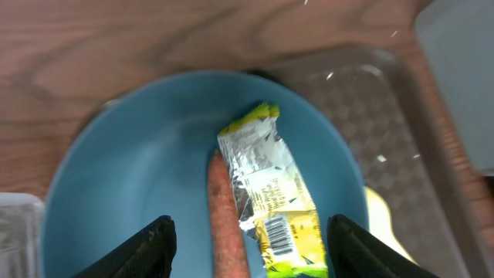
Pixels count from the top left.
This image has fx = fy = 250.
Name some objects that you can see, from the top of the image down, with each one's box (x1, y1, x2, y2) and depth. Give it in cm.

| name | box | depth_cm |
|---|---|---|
| brown metal tray | [262, 46, 492, 278] | 23.6 |
| blue plate | [40, 72, 368, 278] | 19.6 |
| yellow and silver packet | [218, 103, 328, 278] | 18.6 |
| reddish brown stick | [208, 151, 250, 278] | 16.9 |
| clear plastic container | [0, 193, 44, 278] | 16.1 |
| yellow object | [255, 210, 328, 278] | 16.8 |

